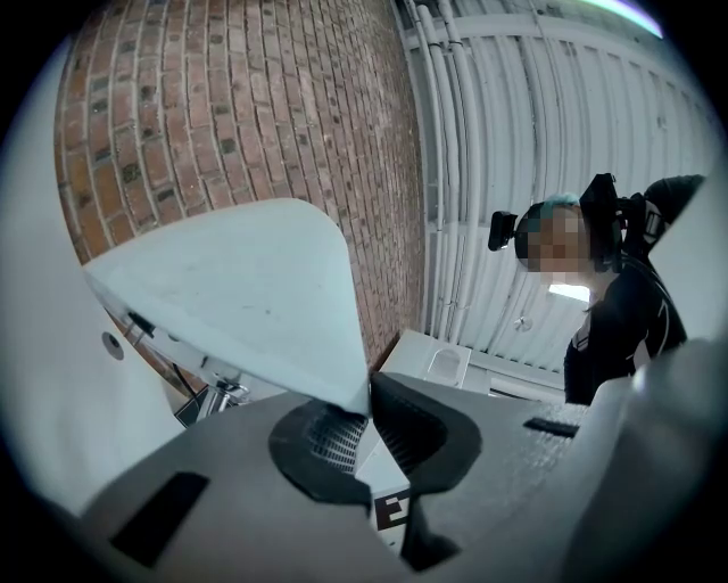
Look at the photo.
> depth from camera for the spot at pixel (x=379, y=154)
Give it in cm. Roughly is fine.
75 cm from the camera.
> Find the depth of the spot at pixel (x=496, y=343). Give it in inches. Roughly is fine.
The camera is 81 in from the spot at pixel (x=496, y=343).
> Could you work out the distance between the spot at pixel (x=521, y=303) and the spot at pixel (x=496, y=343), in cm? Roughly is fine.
Best guess: 76 cm.
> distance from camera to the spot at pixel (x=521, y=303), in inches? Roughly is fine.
About 63 in from the camera.
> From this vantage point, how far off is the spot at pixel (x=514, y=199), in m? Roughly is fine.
Somewhere near 1.19 m.
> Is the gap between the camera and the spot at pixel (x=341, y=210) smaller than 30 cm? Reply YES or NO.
NO
